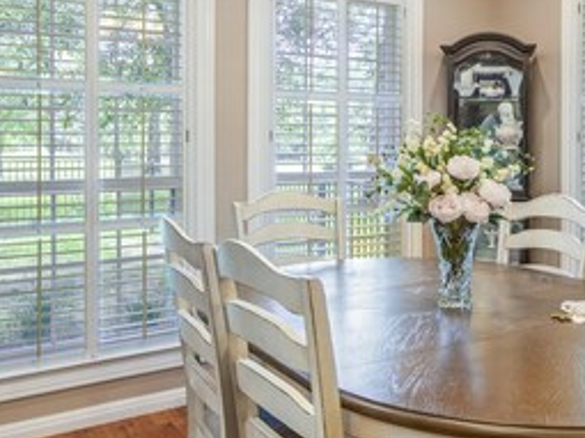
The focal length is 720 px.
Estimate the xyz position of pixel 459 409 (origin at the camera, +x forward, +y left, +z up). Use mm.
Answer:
(1340, -316, -355)

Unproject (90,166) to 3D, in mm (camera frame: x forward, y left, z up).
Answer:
(3393, 856, 243)

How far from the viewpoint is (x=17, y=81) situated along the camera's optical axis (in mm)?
3238

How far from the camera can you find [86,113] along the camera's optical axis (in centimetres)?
336

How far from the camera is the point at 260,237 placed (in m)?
2.92

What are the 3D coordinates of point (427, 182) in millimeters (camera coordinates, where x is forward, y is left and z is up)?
(1976, -381, 103)

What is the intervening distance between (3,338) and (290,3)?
2018mm

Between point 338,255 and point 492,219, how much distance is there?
1.16m

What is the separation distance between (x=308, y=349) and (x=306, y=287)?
4.9 inches

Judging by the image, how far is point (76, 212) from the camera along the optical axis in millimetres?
3386

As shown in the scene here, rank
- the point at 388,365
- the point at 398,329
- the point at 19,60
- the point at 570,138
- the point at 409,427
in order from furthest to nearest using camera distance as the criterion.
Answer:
the point at 570,138, the point at 19,60, the point at 398,329, the point at 388,365, the point at 409,427

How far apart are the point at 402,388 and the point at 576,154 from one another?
9.20ft

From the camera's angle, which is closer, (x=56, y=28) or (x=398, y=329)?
(x=398, y=329)

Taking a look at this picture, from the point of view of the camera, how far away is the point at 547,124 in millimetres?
4024

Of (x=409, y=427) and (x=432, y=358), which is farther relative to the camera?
(x=432, y=358)

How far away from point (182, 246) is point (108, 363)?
169 cm

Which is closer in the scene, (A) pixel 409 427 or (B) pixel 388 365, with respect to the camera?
(A) pixel 409 427

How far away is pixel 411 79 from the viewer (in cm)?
406

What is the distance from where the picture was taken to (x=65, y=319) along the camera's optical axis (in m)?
3.43

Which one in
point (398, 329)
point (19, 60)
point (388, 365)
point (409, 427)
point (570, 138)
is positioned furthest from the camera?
point (570, 138)

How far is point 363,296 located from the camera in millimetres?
2272

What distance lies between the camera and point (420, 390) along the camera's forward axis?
144cm

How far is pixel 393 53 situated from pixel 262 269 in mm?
2824
